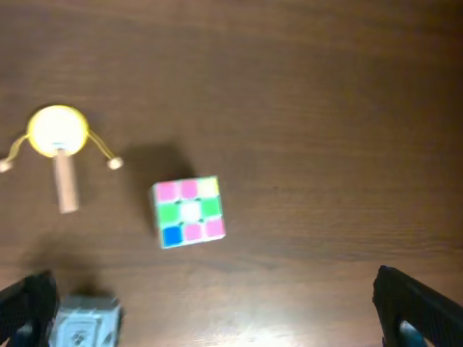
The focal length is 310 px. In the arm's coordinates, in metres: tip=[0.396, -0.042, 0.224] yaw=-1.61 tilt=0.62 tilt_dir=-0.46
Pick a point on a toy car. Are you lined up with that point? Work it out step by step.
Toy car: pixel (85, 324)
Spot straight below the gripper: (143, 235)
Error right in the image ≈ -0.047 m
Error up in the image ≈ -0.061 m
Image right, in the arm's axes = (cos(yaw), sin(yaw)) = (cos(-1.61), sin(-1.61)) = (-0.039, -0.999)
Image up, in the arm's axes = (-sin(yaw), cos(yaw)) = (0.999, -0.039)
Move = error right · image right + error up · image up = -0.047 · (-0.039, -0.999) + (-0.061) · (0.999, -0.039) = (-0.059, 0.049) m
Goal = tip + move = (0.396, -0.042) + (-0.059, 0.049) = (0.337, 0.007) m
Distance to move = √((-0.059)² + 0.049²) = 0.077 m
Lined up (within 0.02 m)? 0.077 ≥ 0.02, so no
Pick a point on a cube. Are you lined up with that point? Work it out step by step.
Cube: pixel (188, 211)
Spot straight below the gripper: (143, 235)
Error right in the image ≈ 0.034 m
Error up in the image ≈ 0.025 m
Image right, in the arm's axes = (cos(yaw), sin(yaw)) = (cos(-1.61), sin(-1.61)) = (-0.039, -0.999)
Image up, in the arm's axes = (-sin(yaw), cos(yaw)) = (0.999, -0.039)
Move = error right · image right + error up · image up = 0.034 · (-0.039, -0.999) + 0.025 · (0.999, -0.039) = (0.024, -0.035) m
Goal = tip + move = (0.396, -0.042) + (0.024, -0.035) = (0.420, -0.077) m
Distance to move = √(0.024² + (-0.035)²) = 0.042 m
Lined up (within 0.02 m)? 0.042 ≥ 0.02, so no
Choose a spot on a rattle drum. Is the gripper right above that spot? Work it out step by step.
Rattle drum: pixel (58, 146)
Spot straight below the gripper: (143, 235)
Error right in the image ≈ -0.083 m
Error up in the image ≈ 0.086 m
Image right, in the arm's axes = (cos(yaw), sin(yaw)) = (cos(-1.61), sin(-1.61)) = (-0.039, -0.999)
Image up, in the arm's axes = (-sin(yaw), cos(yaw)) = (0.999, -0.039)
Move = error right · image right + error up · image up = -0.083 · (-0.039, -0.999) + 0.086 · (0.999, -0.039) = (0.089, 0.080) m
Goal = tip + move = (0.396, -0.042) + (0.089, 0.080) = (0.485, 0.038) m
Distance to move = √(0.089² + 0.080²) = 0.120 m
Lined up (within 0.02 m)? 0.120 ≥ 0.02, so no
